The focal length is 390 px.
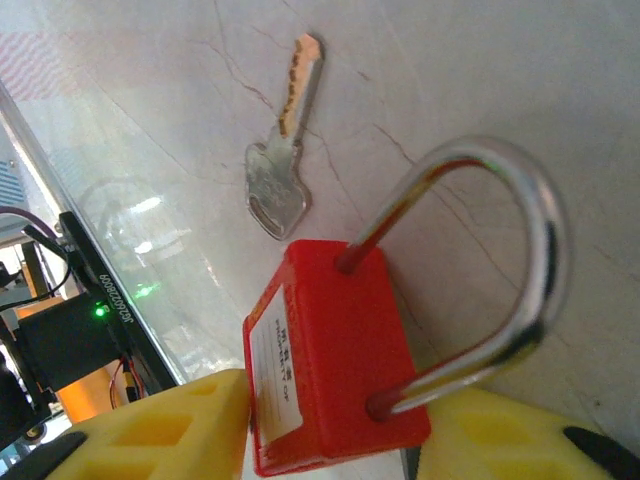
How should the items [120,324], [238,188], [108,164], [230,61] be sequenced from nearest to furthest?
[230,61], [238,188], [108,164], [120,324]

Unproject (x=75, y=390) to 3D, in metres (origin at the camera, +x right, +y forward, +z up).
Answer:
(-0.330, 0.535, -0.205)

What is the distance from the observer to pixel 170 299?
0.215 m

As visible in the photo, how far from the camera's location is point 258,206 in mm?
113

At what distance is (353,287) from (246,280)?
69mm

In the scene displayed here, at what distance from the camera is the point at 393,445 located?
64 mm

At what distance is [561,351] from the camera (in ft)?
0.206

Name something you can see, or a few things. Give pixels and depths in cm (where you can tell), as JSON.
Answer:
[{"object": "red padlock", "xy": [330, 360], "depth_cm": 6.7}, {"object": "steel shackle", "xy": [544, 240]}, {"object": "small silver key", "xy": [285, 170], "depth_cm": 9.4}]

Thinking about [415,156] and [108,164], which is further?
[108,164]

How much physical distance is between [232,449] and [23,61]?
0.298 meters

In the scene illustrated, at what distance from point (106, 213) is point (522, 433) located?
25.2 cm

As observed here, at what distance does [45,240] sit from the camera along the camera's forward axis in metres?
0.331

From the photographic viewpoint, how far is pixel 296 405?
0.070m

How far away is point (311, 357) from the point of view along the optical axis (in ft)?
0.219

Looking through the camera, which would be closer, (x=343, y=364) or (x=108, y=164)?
(x=343, y=364)

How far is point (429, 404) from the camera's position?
2.82 inches

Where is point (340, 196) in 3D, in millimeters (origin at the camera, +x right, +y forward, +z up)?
(6, 87, 10)

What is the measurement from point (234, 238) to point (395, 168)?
0.240 ft
